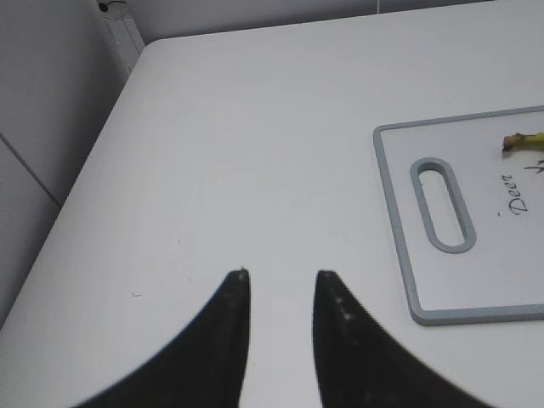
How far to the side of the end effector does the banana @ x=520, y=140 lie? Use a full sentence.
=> The left/right gap between the gripper fingers and the banana @ x=520, y=140 measures 23.5 cm to the right.
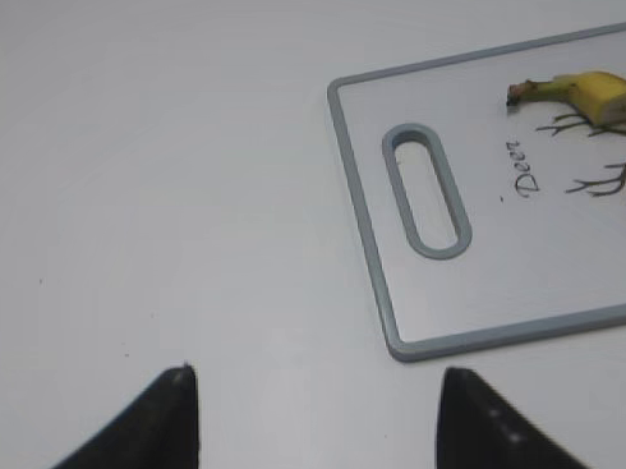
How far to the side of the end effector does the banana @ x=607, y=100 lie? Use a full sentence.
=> The left/right gap between the gripper fingers and the banana @ x=607, y=100 measures 18.6 cm to the right.
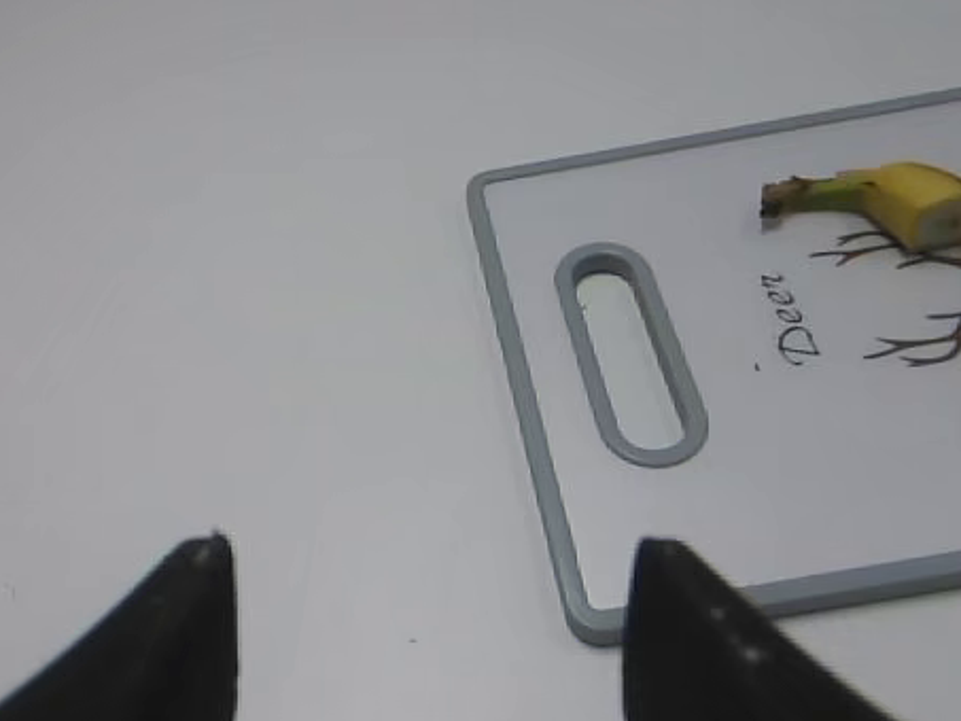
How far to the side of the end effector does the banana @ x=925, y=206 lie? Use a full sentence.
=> The left/right gap between the gripper fingers and the banana @ x=925, y=206 measures 19.4 cm to the right.
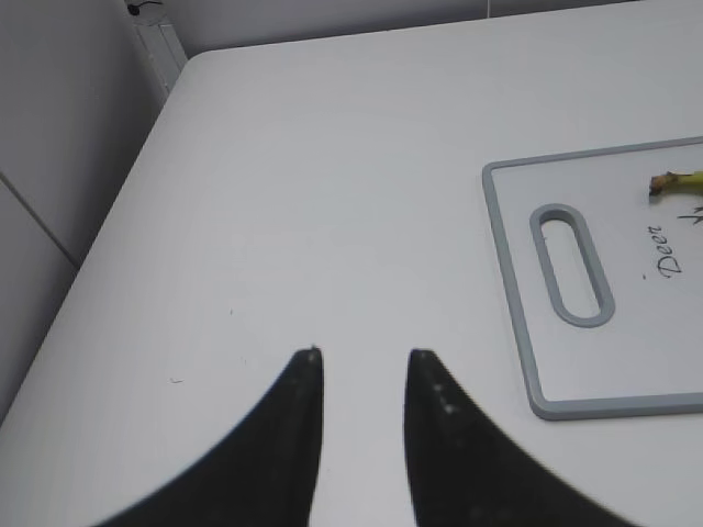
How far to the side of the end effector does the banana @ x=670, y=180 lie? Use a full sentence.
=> The left/right gap between the gripper fingers and the banana @ x=670, y=180 measures 23.4 cm to the right.
